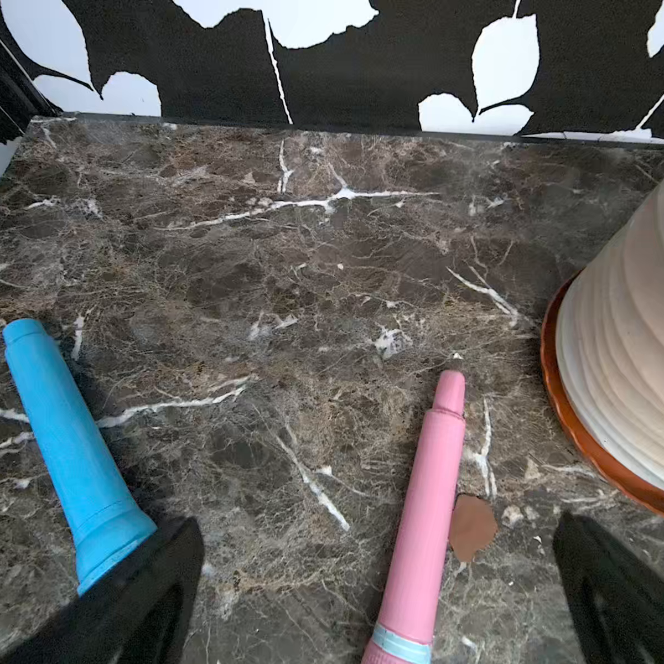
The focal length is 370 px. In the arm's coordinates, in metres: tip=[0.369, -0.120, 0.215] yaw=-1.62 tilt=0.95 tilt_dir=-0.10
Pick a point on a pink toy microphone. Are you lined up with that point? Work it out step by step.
Pink toy microphone: at (400, 642)
Going straight down, the gripper lands at: (361, 528)
Error right in the image ≈ 0.023 m
Error up in the image ≈ -0.055 m
Image right, in the arm's axes = (cos(yaw), sin(yaw)) = (cos(-1.62), sin(-1.62)) = (-0.049, -0.999)
Image up, in the arm's axes = (-sin(yaw), cos(yaw)) = (0.999, -0.049)
Move = error right · image right + error up · image up = 0.023 · (-0.049, -0.999) + (-0.055) · (0.999, -0.049) = (-0.056, -0.020) m
Target = tip + move = (0.369, -0.120) + (-0.056, -0.020) = (0.313, -0.140) m
Distance to move = √((-0.056)² + (-0.020)²) = 0.059 m
Lined up (within 0.02 m)? 0.059 ≥ 0.02, so no
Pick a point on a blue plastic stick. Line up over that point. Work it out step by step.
Blue plastic stick: at (108, 522)
Going straight down, the gripper lands at: (361, 528)
Error right in the image ≈ -0.157 m
Error up in the image ≈ 0.003 m
Image right, in the arm's axes = (cos(yaw), sin(yaw)) = (cos(-1.62), sin(-1.62)) = (-0.049, -0.999)
Image up, in the arm's axes = (-sin(yaw), cos(yaw)) = (0.999, -0.049)
Move = error right · image right + error up · image up = -0.157 · (-0.049, -0.999) + 0.003 · (0.999, -0.049) = (0.011, 0.157) m
Target = tip + move = (0.369, -0.120) + (0.011, 0.157) = (0.380, 0.037) m
Distance to move = √(0.011² + 0.157²) = 0.157 m
Lined up before moving (within 0.02 m)? 0.157 ≥ 0.02, so no
